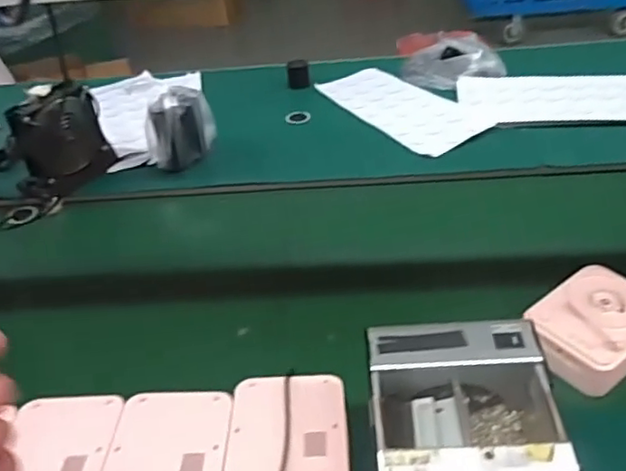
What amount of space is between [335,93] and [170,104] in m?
0.358

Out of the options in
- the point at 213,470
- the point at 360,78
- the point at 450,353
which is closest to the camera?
the point at 450,353

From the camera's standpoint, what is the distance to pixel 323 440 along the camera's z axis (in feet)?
1.642

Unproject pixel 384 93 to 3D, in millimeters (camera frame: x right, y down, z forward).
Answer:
(129, -254, 1095)

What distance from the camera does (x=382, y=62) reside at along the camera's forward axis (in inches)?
45.45

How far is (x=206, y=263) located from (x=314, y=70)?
41.9 centimetres

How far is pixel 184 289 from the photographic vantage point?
63.5cm

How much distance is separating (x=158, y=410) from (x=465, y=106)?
0.705 meters

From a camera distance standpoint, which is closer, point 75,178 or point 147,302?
point 147,302

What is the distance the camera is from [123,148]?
0.994m

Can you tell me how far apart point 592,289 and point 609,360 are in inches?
3.48

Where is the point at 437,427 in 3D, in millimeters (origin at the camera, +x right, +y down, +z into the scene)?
(87, 133, 425)

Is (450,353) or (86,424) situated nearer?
(450,353)

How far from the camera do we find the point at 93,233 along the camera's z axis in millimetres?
969

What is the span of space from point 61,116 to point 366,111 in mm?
494

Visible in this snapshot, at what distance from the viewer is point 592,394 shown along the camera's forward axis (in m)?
0.577

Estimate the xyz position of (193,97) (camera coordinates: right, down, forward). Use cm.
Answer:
(-17.8, -20.5, 90.5)

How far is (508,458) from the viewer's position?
1.244 ft

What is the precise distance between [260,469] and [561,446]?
0.735 feet

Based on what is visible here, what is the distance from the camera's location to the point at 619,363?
1.848 feet

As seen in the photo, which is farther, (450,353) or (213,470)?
(213,470)

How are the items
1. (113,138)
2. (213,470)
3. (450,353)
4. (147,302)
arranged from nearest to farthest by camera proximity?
(450,353) < (213,470) < (147,302) < (113,138)

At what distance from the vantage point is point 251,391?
1.809 ft
